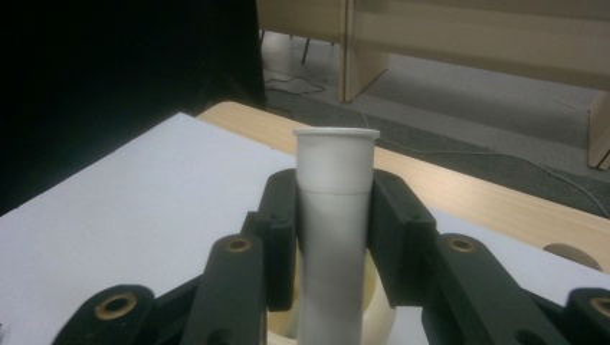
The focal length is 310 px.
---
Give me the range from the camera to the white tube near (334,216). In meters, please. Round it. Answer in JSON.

{"result_m": 0.08}

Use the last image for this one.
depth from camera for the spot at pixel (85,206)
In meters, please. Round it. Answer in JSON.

{"result_m": 0.37}

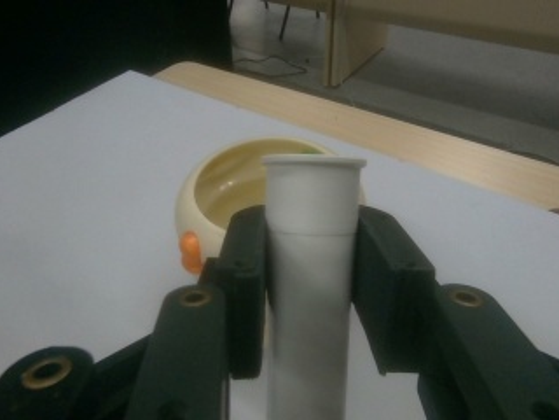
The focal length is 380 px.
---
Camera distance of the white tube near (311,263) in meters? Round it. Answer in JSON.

{"result_m": 0.08}

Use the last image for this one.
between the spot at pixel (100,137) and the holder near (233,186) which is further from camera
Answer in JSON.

{"result": "spot at pixel (100,137)"}

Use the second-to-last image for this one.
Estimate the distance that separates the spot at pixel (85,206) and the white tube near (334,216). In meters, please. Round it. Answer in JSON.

{"result_m": 0.39}

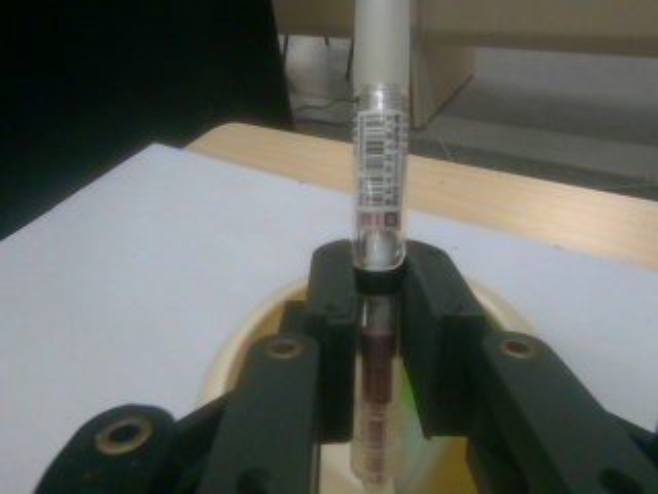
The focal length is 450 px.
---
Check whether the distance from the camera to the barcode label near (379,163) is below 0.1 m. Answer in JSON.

{"result": true}

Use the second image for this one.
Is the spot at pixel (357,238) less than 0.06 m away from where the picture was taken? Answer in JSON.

{"result": false}

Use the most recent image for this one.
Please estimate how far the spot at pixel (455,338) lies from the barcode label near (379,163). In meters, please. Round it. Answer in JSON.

{"result_m": 0.03}

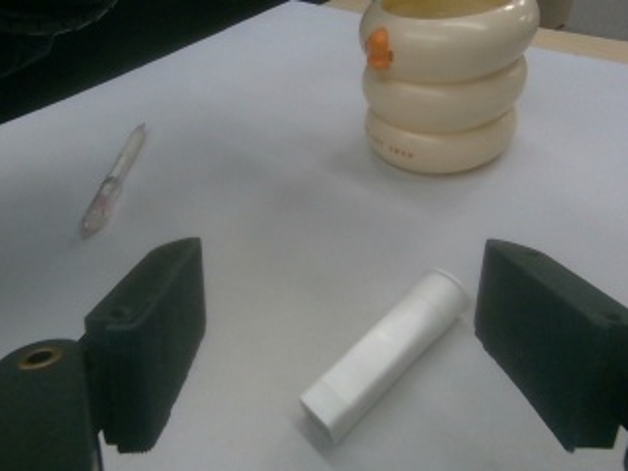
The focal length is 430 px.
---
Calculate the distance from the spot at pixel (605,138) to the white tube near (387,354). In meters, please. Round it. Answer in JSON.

{"result_m": 0.24}

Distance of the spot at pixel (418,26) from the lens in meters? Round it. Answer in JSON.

{"result_m": 0.23}

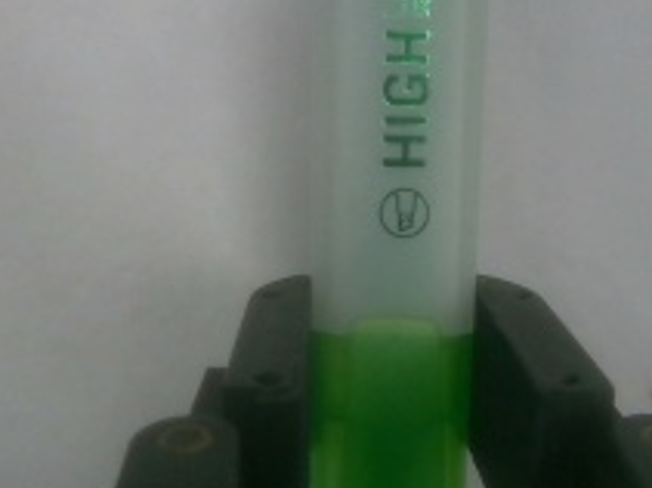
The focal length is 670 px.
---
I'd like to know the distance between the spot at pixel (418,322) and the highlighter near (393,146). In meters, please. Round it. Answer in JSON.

{"result_m": 0.02}

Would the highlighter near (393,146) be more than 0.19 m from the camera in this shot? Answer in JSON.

{"result": false}

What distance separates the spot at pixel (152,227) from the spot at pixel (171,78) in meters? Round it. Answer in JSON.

{"result_m": 0.03}

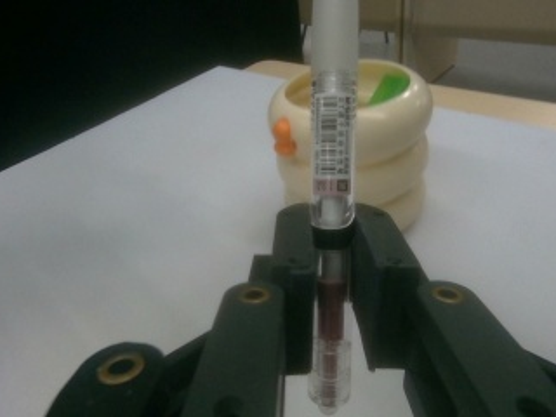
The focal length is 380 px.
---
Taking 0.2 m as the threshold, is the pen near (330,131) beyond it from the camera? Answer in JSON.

{"result": false}

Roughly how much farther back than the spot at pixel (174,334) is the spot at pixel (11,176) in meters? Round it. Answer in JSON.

{"result_m": 0.20}

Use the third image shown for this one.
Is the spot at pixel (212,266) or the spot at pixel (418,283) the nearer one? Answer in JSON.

{"result": "spot at pixel (418,283)"}

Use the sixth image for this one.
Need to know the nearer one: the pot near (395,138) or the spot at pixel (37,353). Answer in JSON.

{"result": "pot near (395,138)"}

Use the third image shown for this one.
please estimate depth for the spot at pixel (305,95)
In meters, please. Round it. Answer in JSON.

{"result_m": 2.18}

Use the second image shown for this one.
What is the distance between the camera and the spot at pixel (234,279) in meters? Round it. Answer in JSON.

{"result_m": 0.06}

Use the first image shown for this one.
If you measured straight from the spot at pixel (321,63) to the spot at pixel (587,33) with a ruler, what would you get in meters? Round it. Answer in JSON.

{"result_m": 1.50}

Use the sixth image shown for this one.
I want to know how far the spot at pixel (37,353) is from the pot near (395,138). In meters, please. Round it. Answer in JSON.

{"result_m": 0.25}

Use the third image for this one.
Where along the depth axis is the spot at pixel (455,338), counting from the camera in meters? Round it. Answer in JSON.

{"result_m": 0.07}

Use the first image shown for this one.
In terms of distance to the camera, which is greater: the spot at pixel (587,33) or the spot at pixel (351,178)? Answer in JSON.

{"result": "spot at pixel (587,33)"}

